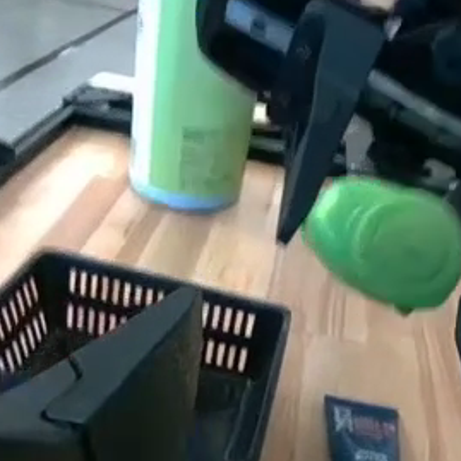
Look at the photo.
If the screen darkens row by row starting at the top, which of the dark blue tube or the green bottle at (386, 235) goes dark first?
(1) the dark blue tube
(2) the green bottle
=> 2
Should the camera pan right to bring the green bottle at (386, 235) to the centre of the shot?
(1) no
(2) yes
=> 2
If you ran np.flipud on the photo, which side would the dark blue tube appear on, left or right?
(1) left
(2) right
=> 2
